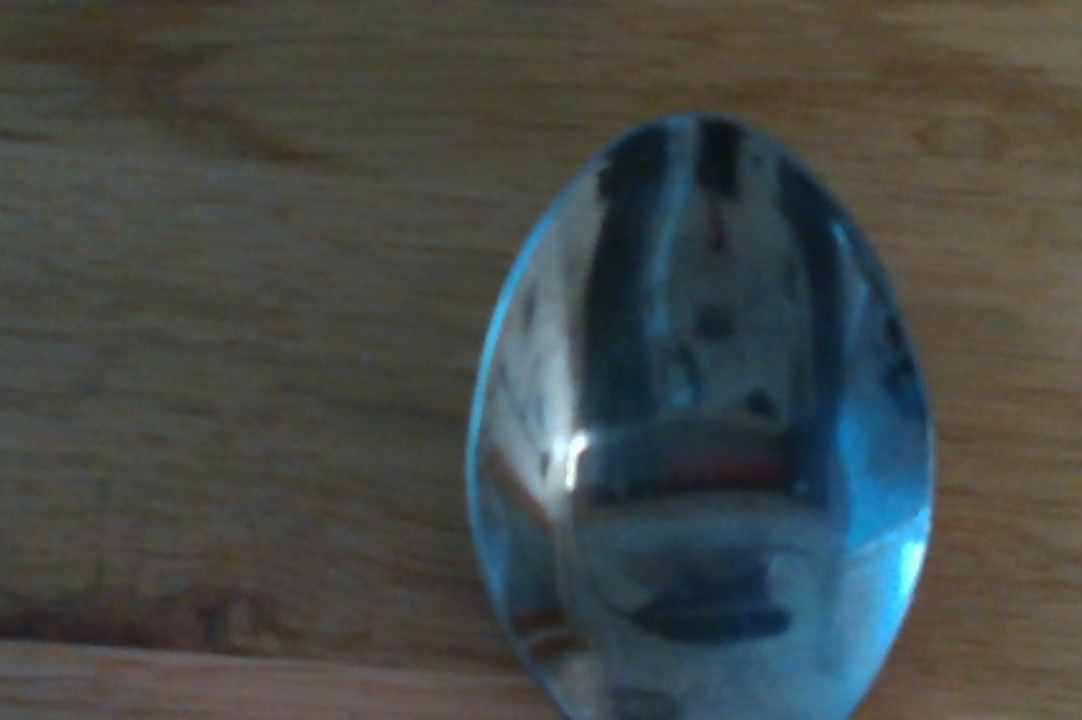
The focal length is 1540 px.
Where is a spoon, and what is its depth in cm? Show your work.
Position in the image: (700, 463)
Opposite edges: (468, 474), (905, 608)
Span in the image = sqrt((905 - 468)**2 + (608 - 474)**2) = 457 px
Physical span ~ 3.8 cm
Distance from the camera = focal length * physical span / span in the image = 1540 * 3.8 / 457 = 12.8 cm
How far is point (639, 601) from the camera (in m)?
0.126
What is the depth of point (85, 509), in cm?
14.8
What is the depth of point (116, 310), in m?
0.150
